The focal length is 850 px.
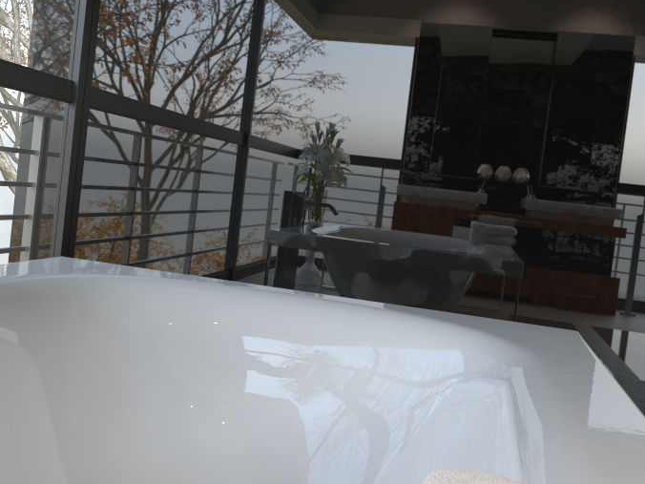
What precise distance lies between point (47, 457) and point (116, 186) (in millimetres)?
1945

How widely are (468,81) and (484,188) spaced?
0.40m

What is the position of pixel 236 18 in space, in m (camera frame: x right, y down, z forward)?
(-0.34, -0.89, 3.32)

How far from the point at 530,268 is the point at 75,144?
6.14 feet

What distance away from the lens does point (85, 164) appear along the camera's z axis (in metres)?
3.46

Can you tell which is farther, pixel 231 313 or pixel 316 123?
pixel 316 123

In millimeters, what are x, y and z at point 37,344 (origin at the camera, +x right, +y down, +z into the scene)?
(-585, 210, 1713)

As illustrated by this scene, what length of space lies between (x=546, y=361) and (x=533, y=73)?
1823mm

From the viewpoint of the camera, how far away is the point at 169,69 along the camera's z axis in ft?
11.1

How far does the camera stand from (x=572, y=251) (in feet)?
10.3

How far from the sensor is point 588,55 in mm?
3099

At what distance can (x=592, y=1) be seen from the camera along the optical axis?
3.09m

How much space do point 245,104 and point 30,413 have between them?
1.93 meters

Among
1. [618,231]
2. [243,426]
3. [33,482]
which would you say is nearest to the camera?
[33,482]

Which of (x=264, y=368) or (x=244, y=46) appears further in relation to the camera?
(x=244, y=46)

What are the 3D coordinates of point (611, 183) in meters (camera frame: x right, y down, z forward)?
(1.03, -0.21, 3.11)

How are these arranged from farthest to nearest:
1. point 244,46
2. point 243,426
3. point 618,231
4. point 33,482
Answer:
point 244,46
point 618,231
point 243,426
point 33,482

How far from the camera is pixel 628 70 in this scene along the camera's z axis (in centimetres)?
308

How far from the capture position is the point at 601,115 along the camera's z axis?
310cm

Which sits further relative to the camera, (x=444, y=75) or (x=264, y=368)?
(x=444, y=75)

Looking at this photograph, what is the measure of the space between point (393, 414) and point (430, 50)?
179 centimetres

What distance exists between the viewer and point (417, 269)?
3243mm

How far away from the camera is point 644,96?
10.1 feet
